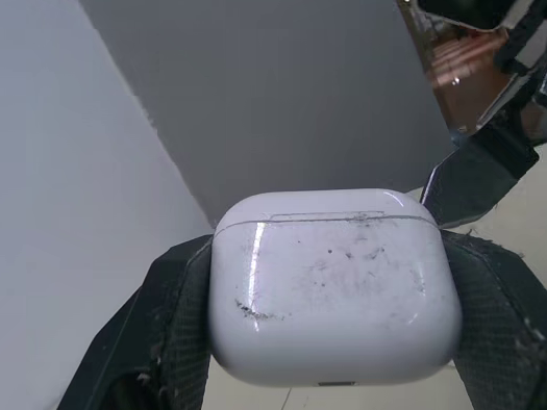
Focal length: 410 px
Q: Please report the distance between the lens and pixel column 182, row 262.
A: 8.0 cm
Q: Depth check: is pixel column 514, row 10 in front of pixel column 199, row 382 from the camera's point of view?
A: no
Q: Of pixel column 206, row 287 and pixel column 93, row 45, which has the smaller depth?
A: pixel column 206, row 287
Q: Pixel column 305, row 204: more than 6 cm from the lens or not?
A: yes
